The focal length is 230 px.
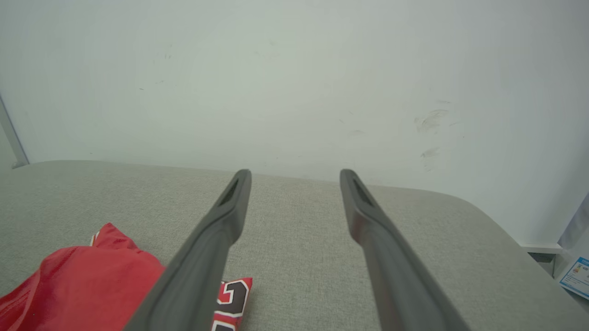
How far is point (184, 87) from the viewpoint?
2.150 ft

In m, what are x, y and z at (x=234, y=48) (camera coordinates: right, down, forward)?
(-0.155, -0.307, 0.601)

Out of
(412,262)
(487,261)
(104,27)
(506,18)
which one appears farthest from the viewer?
(104,27)

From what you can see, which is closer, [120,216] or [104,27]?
[120,216]

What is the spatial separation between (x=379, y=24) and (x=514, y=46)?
334 millimetres

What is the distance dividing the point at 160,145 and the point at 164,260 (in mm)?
574

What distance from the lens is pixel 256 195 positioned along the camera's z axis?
1.386 feet

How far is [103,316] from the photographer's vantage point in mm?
178

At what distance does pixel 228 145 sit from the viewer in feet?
2.33

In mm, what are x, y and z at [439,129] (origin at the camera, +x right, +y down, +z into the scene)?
(408, -93, 620)

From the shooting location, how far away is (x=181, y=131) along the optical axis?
710 millimetres

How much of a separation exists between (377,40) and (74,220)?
709 mm

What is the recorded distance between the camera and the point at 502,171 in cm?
64.2

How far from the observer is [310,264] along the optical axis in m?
0.28

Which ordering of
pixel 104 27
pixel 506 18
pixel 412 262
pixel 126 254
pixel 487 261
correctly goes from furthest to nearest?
pixel 104 27
pixel 506 18
pixel 487 261
pixel 126 254
pixel 412 262

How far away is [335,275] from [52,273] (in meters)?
0.29

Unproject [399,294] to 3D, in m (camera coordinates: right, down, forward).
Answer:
(0.029, 0.036, 0.061)

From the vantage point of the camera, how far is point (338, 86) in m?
0.61

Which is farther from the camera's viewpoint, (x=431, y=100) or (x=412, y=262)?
(x=431, y=100)

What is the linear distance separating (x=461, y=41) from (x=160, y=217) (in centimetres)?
74.9

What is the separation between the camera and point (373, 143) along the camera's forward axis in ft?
2.16

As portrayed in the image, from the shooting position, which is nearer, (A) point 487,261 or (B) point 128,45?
(A) point 487,261

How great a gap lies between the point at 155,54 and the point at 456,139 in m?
0.88
